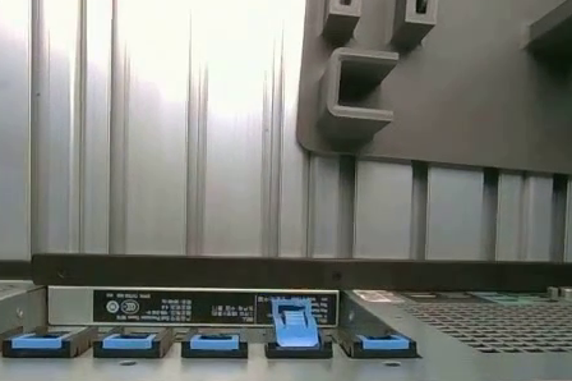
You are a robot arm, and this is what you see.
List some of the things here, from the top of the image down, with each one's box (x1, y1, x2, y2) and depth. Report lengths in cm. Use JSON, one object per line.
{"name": "blue plastic latch", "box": [271, 298, 319, 348], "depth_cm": 13.1}
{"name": "blue plastic latch", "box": [10, 332, 74, 350], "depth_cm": 11.5}
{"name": "blue plastic latch", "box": [189, 334, 240, 352], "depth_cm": 11.9}
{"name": "blue plastic latch", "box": [102, 334, 156, 350], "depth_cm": 11.7}
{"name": "blue plastic latch", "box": [356, 335, 410, 350], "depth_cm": 12.1}

